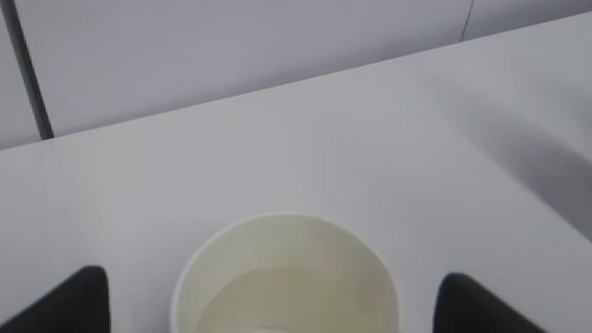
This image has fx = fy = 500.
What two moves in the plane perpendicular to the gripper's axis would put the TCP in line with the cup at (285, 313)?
Right by 0.5 centimetres; down by 6.9 centimetres.
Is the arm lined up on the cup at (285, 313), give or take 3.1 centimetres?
no
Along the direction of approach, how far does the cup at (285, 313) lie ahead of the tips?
Approx. 8.1 centimetres.
